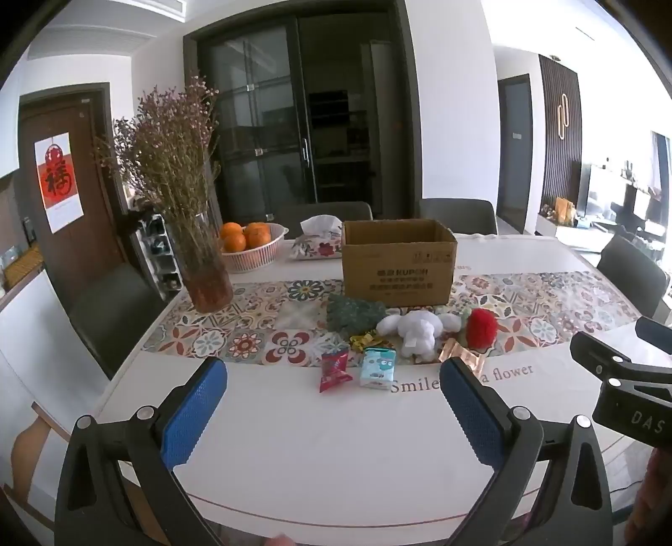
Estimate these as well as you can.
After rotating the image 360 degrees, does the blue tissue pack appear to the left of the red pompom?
yes
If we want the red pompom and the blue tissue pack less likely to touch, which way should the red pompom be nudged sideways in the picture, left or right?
right
